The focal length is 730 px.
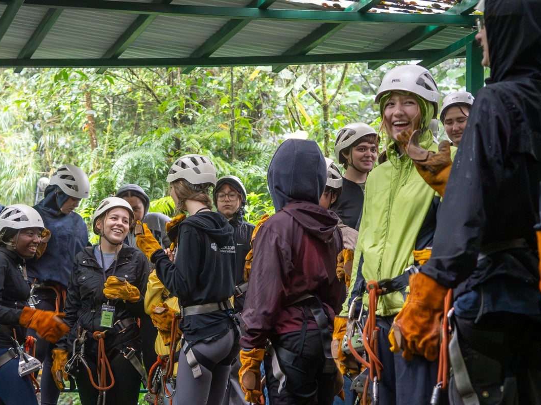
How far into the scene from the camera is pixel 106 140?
17.0m

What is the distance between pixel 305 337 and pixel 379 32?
432cm

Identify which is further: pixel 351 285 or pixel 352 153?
pixel 352 153

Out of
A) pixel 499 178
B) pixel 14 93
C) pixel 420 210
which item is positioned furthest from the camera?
pixel 14 93

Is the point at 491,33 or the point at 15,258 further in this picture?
the point at 15,258

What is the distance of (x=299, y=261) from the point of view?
4499mm

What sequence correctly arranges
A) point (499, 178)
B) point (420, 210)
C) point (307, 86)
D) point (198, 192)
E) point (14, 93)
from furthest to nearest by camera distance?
point (14, 93), point (307, 86), point (198, 192), point (420, 210), point (499, 178)

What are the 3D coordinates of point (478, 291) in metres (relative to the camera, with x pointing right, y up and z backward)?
(0.81, -0.35, -2.83)

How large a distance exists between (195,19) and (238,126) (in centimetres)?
721

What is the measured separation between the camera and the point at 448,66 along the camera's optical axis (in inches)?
763

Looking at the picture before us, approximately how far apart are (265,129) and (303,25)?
356 inches

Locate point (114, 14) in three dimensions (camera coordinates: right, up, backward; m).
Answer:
(-1.58, 1.91, -7.42)

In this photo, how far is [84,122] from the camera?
59.2ft

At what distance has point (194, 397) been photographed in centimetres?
560

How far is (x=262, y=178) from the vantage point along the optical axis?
14219mm

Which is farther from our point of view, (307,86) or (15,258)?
(307,86)

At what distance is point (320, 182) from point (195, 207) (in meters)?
1.41

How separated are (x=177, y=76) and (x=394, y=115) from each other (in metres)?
12.5

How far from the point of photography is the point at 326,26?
750 cm

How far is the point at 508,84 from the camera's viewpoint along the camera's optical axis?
282 cm

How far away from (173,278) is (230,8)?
267 cm

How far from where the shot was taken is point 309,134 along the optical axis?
45.2 ft

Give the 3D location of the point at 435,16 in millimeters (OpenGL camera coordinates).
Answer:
(1530, 1720, -6740)
